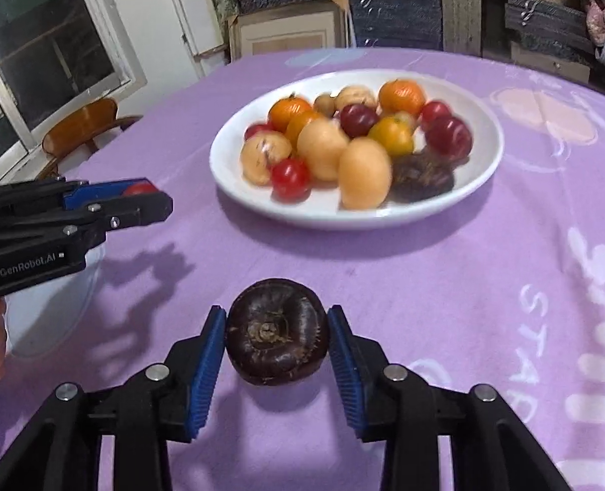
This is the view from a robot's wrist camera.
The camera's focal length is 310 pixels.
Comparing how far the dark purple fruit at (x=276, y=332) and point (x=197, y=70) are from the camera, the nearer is the dark purple fruit at (x=276, y=332).
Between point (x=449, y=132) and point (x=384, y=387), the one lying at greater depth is point (x=449, y=132).
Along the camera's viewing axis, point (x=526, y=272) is 0.161 meters out.
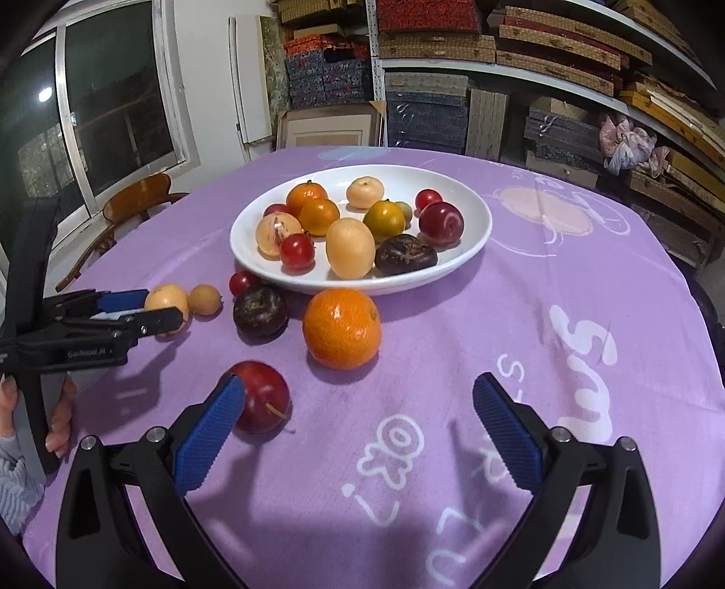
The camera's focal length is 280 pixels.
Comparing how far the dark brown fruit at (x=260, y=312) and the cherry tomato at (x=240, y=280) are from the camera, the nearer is the dark brown fruit.
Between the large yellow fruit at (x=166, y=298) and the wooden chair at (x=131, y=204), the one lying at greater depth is the wooden chair.
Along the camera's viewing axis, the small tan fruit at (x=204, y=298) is 0.203 meters out.
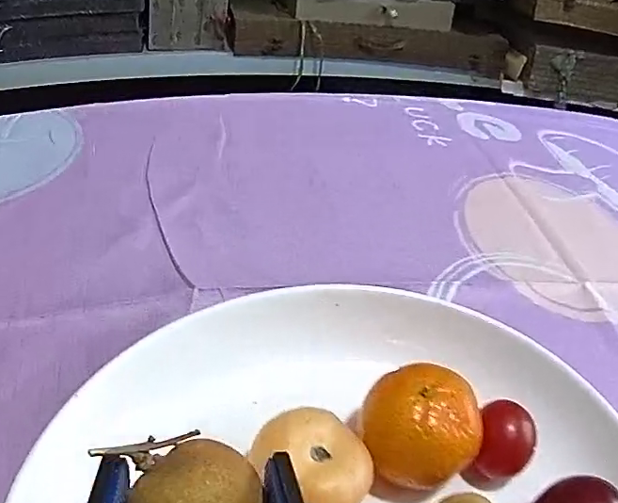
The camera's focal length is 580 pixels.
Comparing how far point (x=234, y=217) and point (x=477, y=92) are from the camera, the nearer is point (x=234, y=217).
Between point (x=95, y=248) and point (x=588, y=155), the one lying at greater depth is point (x=588, y=155).
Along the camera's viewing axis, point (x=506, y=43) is 1.234 meters out.
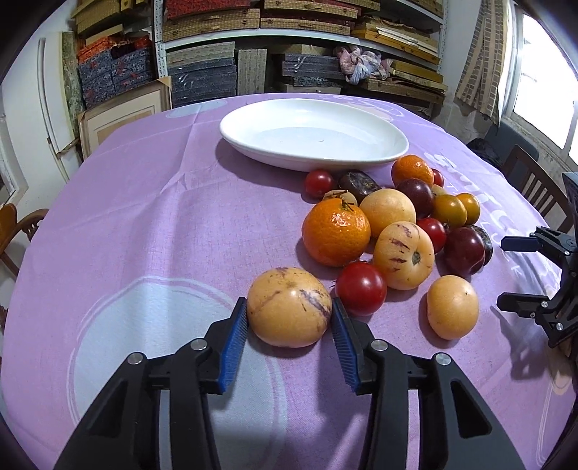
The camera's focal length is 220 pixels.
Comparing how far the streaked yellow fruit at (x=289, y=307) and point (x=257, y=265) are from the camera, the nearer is the streaked yellow fruit at (x=289, y=307).
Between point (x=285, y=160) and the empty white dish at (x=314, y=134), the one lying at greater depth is the empty white dish at (x=314, y=134).
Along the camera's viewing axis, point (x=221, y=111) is 0.417 meters out.
